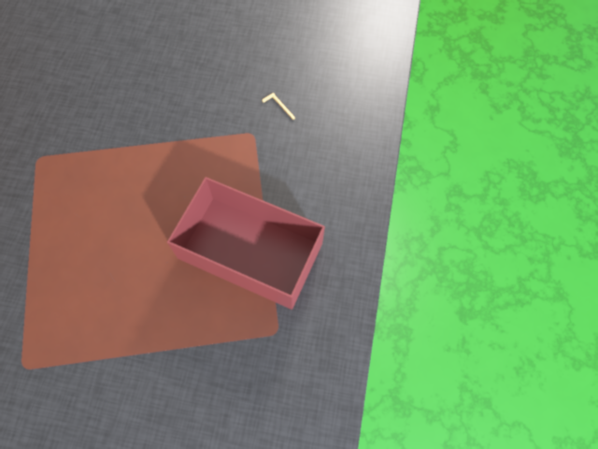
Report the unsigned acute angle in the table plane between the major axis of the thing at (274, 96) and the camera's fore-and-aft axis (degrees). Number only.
39
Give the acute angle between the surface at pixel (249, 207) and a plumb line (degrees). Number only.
0
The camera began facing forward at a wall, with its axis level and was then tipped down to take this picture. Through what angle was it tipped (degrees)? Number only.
67
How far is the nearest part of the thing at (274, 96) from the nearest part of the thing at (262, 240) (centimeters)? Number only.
13.8
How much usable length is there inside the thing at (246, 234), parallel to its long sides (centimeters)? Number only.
13.7
